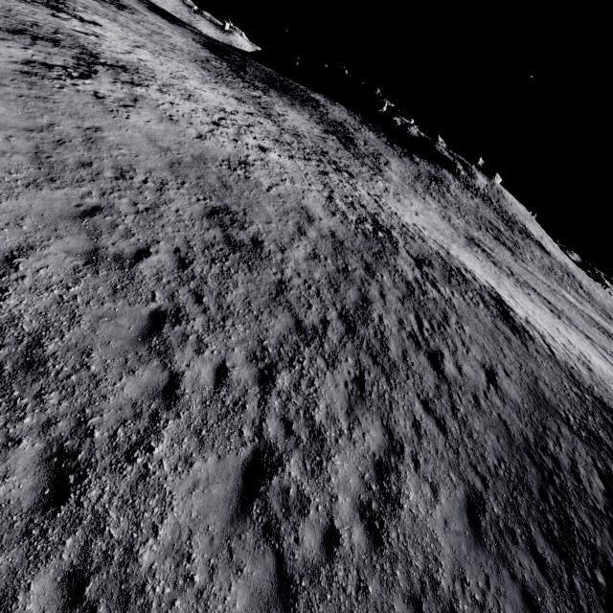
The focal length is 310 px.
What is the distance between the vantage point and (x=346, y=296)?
12.0 meters

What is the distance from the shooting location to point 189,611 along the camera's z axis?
178 inches

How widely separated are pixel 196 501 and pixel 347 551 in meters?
3.09

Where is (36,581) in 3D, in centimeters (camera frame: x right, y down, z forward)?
(-358, 366, 407)

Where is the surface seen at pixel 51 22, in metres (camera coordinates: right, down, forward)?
(-13.92, -15.49, 16.72)

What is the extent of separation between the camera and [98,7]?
32312 mm

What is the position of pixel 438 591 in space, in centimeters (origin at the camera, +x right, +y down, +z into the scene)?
(266, 575, 619)

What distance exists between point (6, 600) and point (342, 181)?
88.7 ft

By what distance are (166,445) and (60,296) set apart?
4.03 m

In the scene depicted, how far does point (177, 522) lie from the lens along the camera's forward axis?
513 centimetres

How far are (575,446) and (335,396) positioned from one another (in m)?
10.3

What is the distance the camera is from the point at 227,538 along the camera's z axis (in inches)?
208

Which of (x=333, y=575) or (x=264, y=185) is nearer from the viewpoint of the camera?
(x=333, y=575)

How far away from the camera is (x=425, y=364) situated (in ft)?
36.8

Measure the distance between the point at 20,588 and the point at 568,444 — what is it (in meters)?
15.6

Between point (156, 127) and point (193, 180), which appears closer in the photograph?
point (193, 180)

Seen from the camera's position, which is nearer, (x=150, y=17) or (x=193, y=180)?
(x=193, y=180)

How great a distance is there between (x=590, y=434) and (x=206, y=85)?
119 feet

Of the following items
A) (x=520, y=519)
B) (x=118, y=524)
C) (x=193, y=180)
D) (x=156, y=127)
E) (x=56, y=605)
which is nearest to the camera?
(x=56, y=605)

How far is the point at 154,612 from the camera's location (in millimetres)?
4371

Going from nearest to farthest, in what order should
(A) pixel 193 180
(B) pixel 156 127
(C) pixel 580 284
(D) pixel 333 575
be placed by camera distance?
(D) pixel 333 575 < (A) pixel 193 180 < (B) pixel 156 127 < (C) pixel 580 284

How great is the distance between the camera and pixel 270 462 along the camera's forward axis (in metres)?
6.45

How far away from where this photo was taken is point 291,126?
3728 centimetres
